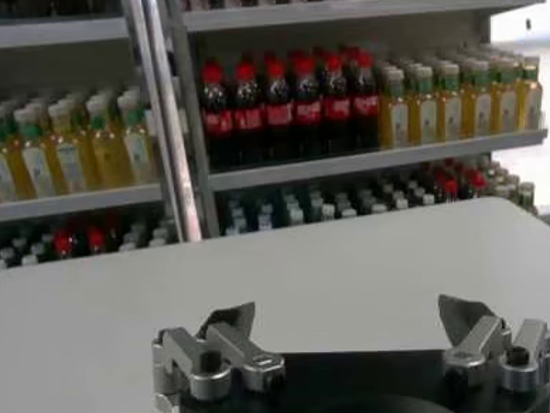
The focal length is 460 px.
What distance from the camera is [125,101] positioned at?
1.088 m

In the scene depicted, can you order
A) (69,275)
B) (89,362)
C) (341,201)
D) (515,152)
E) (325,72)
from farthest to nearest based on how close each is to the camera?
(515,152) > (341,201) > (325,72) > (69,275) > (89,362)

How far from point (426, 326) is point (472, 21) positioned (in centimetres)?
134.2

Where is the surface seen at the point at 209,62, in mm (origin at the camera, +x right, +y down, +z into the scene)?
(-146, -332, 1098)

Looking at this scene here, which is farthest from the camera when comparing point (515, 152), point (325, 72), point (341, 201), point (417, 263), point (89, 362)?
point (515, 152)

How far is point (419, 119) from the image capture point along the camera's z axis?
112.6 cm

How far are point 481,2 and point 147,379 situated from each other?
1101 millimetres

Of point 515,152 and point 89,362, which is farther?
point 515,152

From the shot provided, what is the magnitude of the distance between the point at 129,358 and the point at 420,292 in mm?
269

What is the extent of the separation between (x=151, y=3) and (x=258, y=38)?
1.620ft

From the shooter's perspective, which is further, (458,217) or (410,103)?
(410,103)

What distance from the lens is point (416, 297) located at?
0.432 metres

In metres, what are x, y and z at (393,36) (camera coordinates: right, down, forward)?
(0.372, -0.533, 1.408)

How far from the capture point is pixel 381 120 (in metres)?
1.149

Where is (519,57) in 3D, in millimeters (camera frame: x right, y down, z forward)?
(656, -401, 1162)

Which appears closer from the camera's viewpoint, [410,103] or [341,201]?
[410,103]

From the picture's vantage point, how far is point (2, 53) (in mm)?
1340

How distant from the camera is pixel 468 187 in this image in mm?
1185

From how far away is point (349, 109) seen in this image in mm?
1122

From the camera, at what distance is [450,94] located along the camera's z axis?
111.6 centimetres

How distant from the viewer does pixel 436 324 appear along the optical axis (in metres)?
0.389

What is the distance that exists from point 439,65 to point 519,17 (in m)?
0.548

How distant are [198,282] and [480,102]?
92.0 cm
